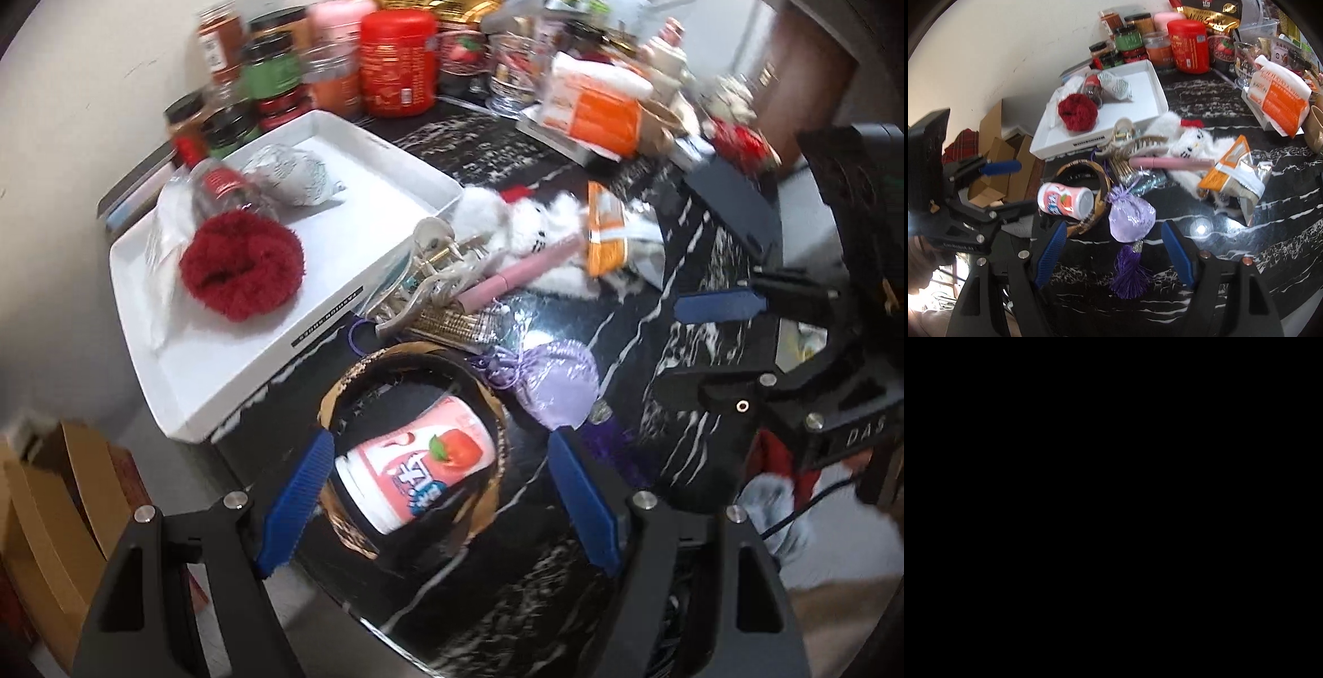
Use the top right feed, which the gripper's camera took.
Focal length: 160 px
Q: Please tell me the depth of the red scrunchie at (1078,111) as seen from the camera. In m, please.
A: 0.302
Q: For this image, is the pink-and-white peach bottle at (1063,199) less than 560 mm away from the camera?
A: Yes.
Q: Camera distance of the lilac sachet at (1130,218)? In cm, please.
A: 19.6
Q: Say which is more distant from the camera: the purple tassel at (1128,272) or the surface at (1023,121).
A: surface at (1023,121)
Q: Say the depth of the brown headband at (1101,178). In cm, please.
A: 24.3
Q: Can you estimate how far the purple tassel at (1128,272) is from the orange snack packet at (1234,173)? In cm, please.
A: 18.6
